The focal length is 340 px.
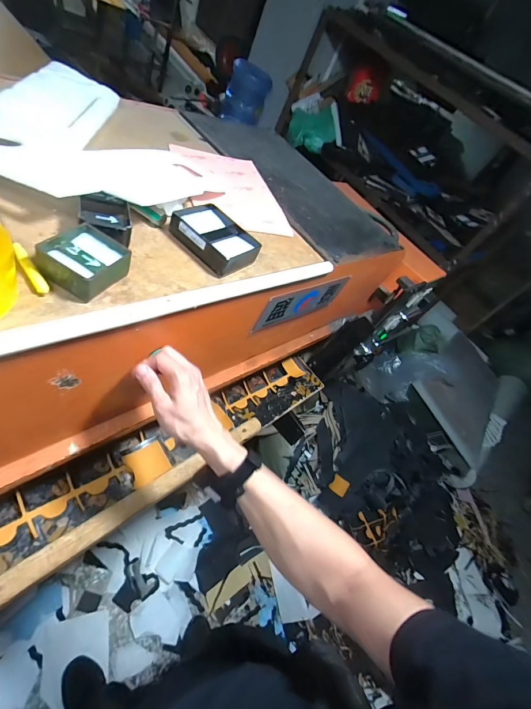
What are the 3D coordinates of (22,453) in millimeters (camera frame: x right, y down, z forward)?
(-339, 138, 470)

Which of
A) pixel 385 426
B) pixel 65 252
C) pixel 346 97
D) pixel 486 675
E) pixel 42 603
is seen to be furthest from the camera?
pixel 346 97

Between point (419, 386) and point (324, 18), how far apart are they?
7.015 feet

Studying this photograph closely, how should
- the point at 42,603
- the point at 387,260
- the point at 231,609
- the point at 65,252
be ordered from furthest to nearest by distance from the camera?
1. the point at 231,609
2. the point at 42,603
3. the point at 387,260
4. the point at 65,252

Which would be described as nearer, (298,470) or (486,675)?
(486,675)

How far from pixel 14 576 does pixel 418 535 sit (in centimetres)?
161.2

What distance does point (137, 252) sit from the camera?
0.452m

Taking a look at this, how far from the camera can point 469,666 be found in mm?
260

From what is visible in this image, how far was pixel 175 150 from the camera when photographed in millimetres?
666

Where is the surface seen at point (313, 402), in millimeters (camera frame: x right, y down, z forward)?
(240, 243, 1705)

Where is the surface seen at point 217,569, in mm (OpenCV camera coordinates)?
(-201, 907, 1427)

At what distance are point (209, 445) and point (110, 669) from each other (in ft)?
4.143

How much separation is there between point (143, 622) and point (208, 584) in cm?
26.2

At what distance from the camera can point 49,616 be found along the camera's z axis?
1149 mm

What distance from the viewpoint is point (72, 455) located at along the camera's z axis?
518mm

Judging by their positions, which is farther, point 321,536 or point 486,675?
point 321,536

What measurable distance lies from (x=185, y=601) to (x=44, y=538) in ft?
3.447

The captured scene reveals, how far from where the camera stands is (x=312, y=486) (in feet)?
4.979

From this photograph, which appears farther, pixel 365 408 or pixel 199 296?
pixel 365 408

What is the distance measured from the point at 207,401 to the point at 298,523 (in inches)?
7.61

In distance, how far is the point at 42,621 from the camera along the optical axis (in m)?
1.135

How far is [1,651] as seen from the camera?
3.475 feet

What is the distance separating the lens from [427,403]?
7.173 ft
